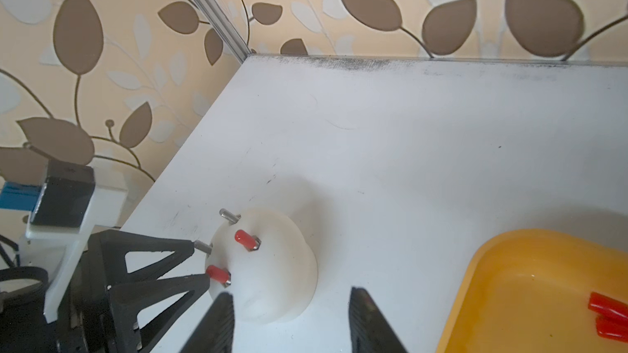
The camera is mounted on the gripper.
1. Would the gripper have to move left or right to meet the tray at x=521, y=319?
right
2. How far above or below the gripper's pointing line is the tray in the wrist camera image?
down by 5 inches
3. How far in the gripper's pointing direction does the tray lie beyond the fingertips?
around 4 inches
